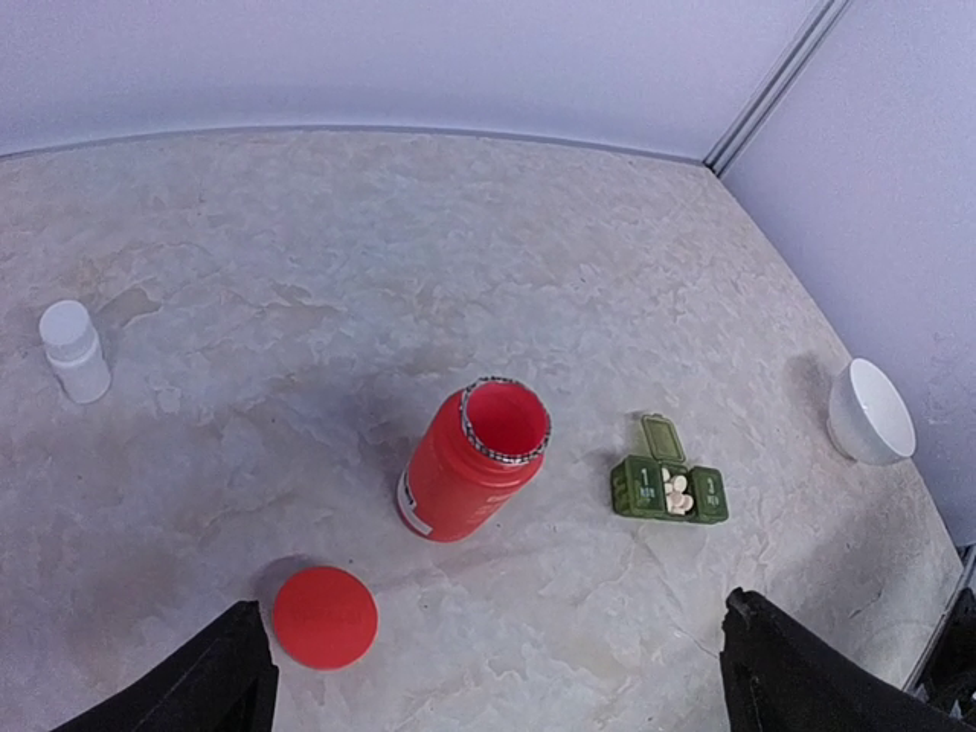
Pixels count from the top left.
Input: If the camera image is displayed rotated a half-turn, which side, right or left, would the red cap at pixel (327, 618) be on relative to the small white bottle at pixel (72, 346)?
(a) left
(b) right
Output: a
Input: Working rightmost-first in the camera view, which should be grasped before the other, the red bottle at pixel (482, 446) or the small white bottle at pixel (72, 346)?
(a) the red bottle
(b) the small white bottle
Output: a
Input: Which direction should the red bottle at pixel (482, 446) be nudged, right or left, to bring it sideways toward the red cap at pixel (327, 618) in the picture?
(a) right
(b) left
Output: b
